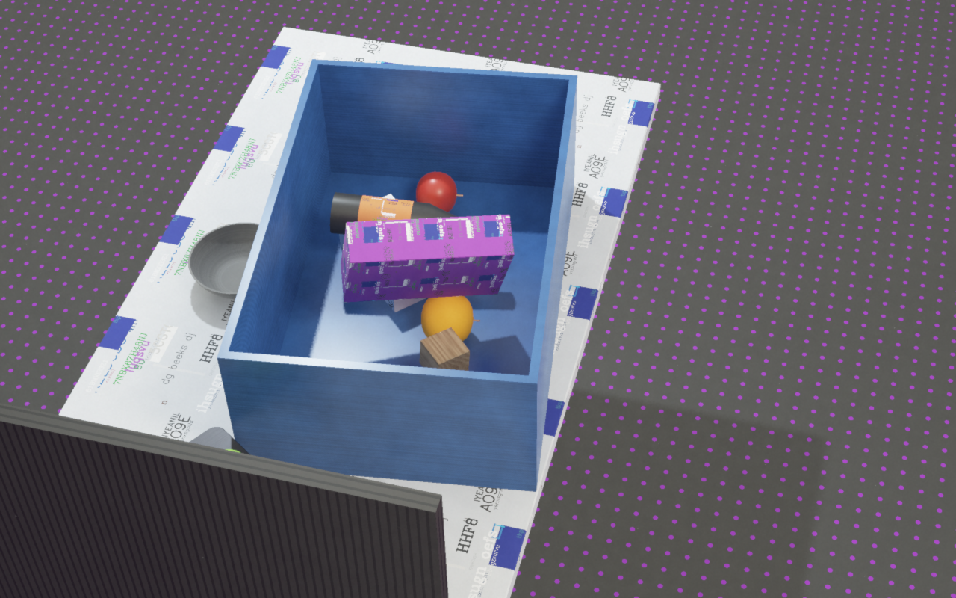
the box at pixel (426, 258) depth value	7 ft
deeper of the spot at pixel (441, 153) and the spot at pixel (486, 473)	The spot at pixel (441, 153)
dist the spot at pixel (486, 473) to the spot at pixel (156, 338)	2 ft
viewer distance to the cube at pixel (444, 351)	7 ft
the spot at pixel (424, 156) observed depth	8 ft
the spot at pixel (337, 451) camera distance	7 ft
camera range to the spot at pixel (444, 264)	7 ft
